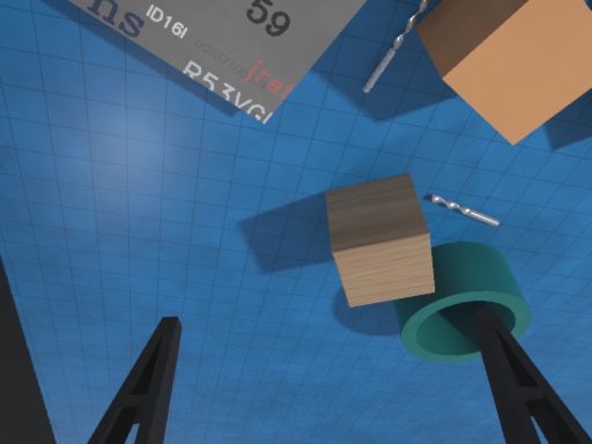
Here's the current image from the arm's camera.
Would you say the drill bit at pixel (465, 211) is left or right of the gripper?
right

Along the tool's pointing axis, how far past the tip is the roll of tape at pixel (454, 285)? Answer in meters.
0.140

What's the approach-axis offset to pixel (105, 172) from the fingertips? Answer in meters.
0.174

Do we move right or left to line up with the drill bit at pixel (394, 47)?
right

